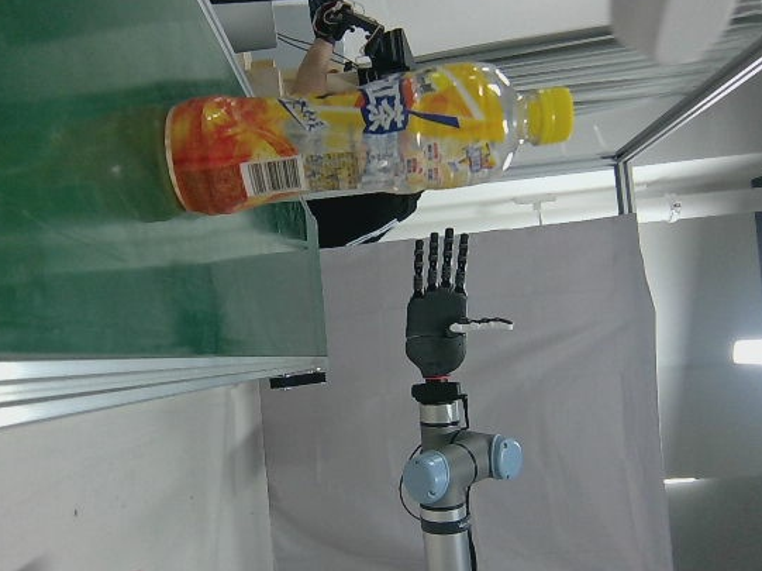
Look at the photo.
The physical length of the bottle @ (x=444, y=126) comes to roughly 227 millimetres.
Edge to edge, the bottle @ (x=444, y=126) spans 57 millimetres.
